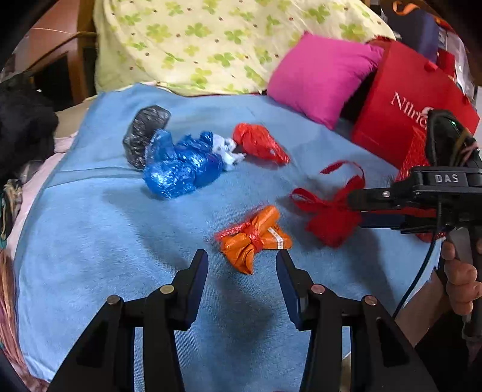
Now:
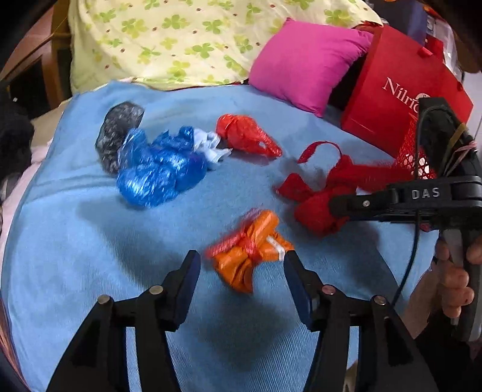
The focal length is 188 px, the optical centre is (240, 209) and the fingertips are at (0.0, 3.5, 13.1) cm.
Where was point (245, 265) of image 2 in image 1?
[248, 249]
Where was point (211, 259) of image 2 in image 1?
[219, 241]
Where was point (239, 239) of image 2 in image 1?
[244, 227]
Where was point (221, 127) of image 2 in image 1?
[237, 135]
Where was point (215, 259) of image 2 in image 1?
[222, 241]
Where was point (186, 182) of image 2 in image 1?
[204, 179]
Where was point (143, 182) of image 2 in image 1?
[167, 175]
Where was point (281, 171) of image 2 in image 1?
[289, 176]
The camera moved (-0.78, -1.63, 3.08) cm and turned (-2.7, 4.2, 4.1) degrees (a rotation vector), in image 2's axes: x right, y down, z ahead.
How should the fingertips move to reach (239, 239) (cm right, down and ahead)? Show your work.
Same point in image 1: (244, 227)
Lens distortion: small
Without the rotation = (244, 227) rotated by (2.7, -4.2, -4.1) degrees = (231, 218)
Disparity in y = 218 - 239 = -21 px
Pixels from centre = 218 - 209 = 9 px
Depth = (focal length * move down - pixels from centre * move ahead) / disparity = (188 * (-1.63) - 9 * 3.08) / (-21) = (-306.44 - 27.72) / (-21) = -334.16 / (-21) = 15.9 cm
Right of the camera = (x - centre x) * depth / focal length = (239 - 240) * 15.9 / 188 = -0.1 cm
Down from the camera = (y - centre y) * depth / focal length = (239 - 209) * 15.9 / 188 = 2.5 cm
From the fingertips = (right, down, depth) - fingertips = (-0.1, 2.5, 15.9) - (0.0, 3.5, 13.1) = (-0.1, -1.0, 2.8) cm
If I closed now, would that point be between the fingertips? no
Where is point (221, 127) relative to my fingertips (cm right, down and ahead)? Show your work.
Same point in image 1: (237, 135)
Lens distortion: small
Without the rotation = (237, 135) rotated by (2.7, -4.2, -4.1) degrees = (217, 125)
Disparity in x = 217 - 221 = -4 px, too small to triangulate
Estimated depth ~ 25.9 cm
Right of the camera ~ -2.9 cm
Down from the camera ~ -12.2 cm
From the fingertips = (right, down, depth) - fingertips = (-2.9, -12.2, 25.9) - (0.0, 3.5, 13.1) = (-2.9, -15.7, 12.8) cm
If I closed now, would that point be between the fingertips? no
